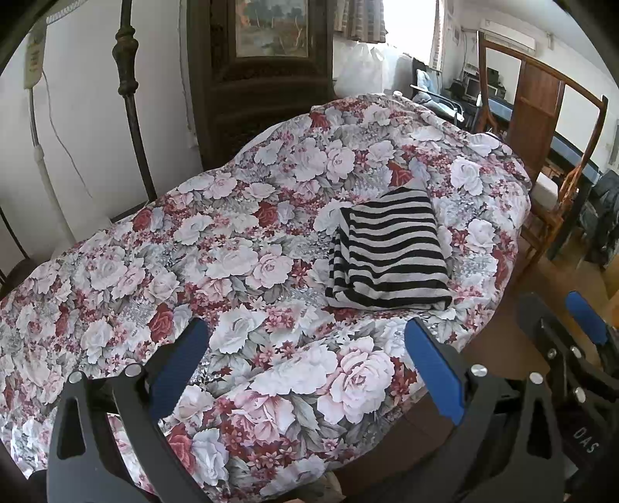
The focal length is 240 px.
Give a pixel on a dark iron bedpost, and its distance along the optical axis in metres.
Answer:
(130, 101), 0.409 metres

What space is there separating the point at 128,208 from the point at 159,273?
635 mm

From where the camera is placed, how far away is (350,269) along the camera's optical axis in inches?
13.46

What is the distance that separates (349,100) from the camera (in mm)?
505

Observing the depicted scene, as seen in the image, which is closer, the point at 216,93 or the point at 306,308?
the point at 306,308

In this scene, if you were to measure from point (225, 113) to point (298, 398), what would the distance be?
79.8cm

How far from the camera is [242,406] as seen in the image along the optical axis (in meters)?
0.210

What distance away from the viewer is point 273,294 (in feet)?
1.283

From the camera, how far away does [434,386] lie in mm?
76

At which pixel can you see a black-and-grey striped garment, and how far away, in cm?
(389, 255), 36.5 cm

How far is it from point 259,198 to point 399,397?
489mm

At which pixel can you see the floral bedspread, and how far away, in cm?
(240, 255), 44.3 cm

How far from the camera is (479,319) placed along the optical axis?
0.940 feet

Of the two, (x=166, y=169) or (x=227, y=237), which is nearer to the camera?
(x=227, y=237)

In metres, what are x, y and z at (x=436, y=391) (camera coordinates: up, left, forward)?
(-0.053, -0.052, 0.074)

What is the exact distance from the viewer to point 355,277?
329 mm

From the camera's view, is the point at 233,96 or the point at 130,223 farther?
the point at 233,96

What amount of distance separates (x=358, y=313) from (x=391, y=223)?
172 mm

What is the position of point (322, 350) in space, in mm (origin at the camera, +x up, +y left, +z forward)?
(-109, -19, 268)

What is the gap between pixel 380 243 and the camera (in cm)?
38.7
